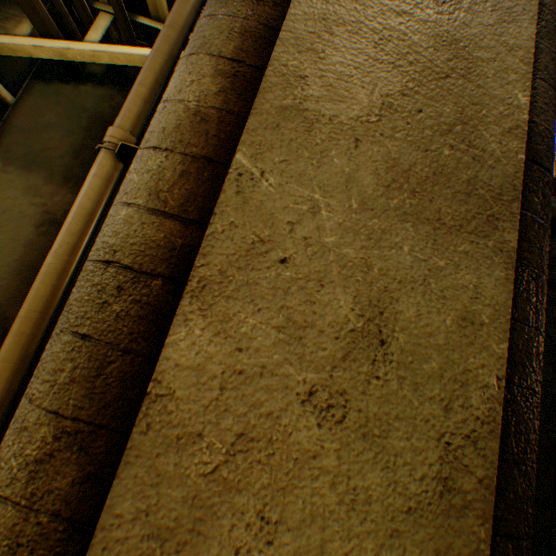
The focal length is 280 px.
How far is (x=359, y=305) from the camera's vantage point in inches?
50.4

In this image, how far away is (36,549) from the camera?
1.28m

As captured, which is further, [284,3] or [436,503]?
[284,3]

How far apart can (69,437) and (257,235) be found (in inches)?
53.9

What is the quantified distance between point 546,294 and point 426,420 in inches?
195

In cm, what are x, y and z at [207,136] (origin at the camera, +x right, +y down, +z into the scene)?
(-46, -92, 180)

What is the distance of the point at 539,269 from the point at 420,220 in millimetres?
1206

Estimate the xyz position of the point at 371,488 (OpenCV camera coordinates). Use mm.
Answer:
(379, 855, 1128)

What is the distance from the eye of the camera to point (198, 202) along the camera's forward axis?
5.58ft

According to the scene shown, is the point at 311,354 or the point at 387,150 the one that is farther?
the point at 387,150

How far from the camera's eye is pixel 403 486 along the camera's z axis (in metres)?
1.14

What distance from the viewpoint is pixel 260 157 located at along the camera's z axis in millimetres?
1383

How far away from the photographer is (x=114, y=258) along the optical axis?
161 centimetres

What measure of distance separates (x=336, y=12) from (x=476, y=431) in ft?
7.64

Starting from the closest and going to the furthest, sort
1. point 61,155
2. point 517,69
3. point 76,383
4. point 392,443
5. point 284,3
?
point 392,443, point 76,383, point 517,69, point 284,3, point 61,155

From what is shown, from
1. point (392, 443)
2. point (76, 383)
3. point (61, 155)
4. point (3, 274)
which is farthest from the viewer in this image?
point (61, 155)

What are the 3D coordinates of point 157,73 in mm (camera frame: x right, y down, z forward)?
(-981, -1667, 2266)

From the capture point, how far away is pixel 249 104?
189cm

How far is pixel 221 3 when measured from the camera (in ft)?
6.86

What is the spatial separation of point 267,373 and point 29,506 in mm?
1321

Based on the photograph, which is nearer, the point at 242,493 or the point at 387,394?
the point at 242,493

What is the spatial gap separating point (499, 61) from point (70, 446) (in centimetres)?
322

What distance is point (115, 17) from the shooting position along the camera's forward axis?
10.1ft
